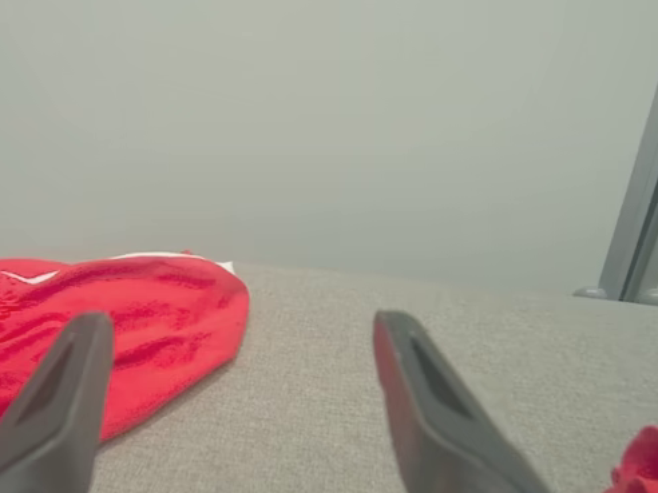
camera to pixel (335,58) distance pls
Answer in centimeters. 72.4 cm
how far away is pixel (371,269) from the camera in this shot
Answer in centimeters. 81.3 cm
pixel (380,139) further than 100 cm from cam no
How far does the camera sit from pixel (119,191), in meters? 0.794 m
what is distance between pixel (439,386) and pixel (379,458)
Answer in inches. 8.6 in
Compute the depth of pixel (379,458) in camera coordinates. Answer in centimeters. 29.4 cm
